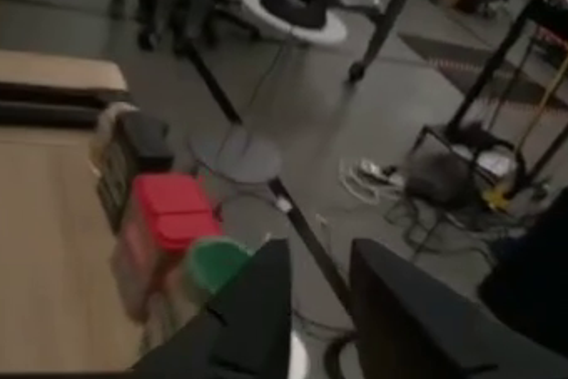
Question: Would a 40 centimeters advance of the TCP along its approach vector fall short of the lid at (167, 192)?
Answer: no

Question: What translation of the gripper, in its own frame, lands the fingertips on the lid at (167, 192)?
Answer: left 8.0 centimeters, then down 8.9 centimeters, then forward 23.6 centimeters

